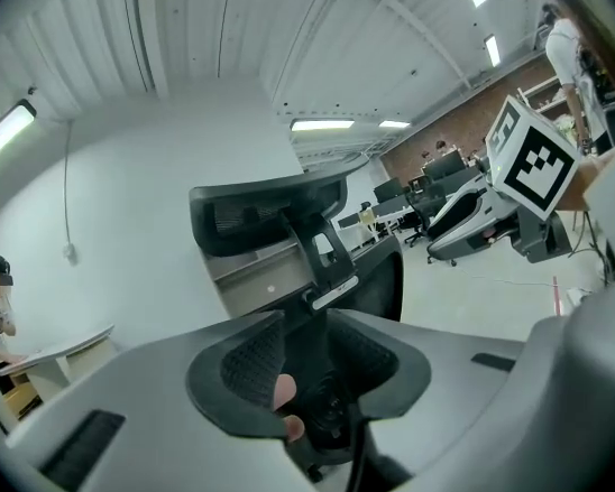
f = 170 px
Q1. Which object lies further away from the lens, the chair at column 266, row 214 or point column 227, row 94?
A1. Point column 227, row 94

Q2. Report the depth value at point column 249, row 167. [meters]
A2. 1.145 m

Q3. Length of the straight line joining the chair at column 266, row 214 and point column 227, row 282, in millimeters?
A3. 909 mm

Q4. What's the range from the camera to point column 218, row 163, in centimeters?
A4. 105.0 cm

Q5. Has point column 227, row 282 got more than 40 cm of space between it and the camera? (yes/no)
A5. Yes

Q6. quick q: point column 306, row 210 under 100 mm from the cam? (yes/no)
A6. No

